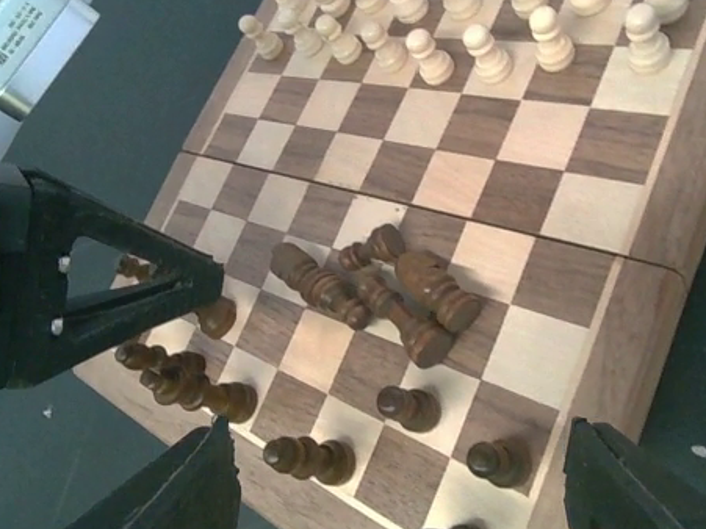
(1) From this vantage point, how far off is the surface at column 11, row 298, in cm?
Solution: 19.3
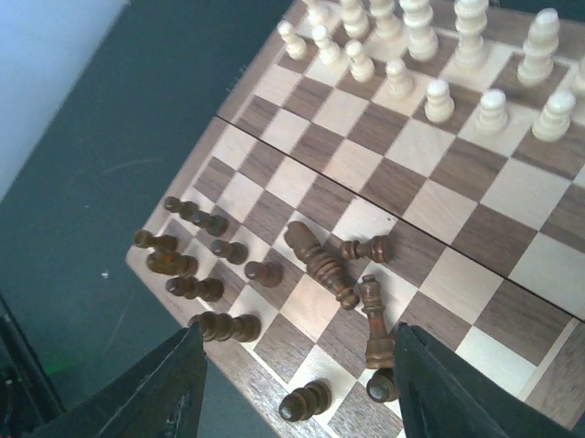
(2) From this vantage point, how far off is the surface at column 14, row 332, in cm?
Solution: 37.0
